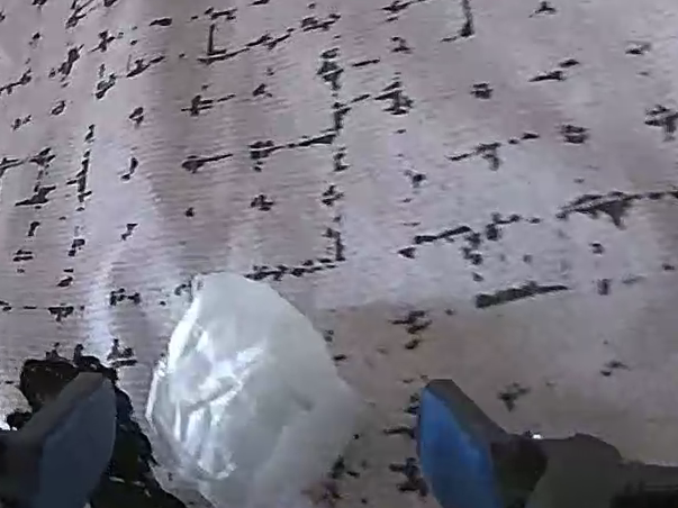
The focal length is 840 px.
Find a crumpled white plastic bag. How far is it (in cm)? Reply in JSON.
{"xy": [246, 410], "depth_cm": 16.4}
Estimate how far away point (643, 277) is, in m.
0.164
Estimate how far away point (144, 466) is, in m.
0.173
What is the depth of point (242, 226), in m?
0.225
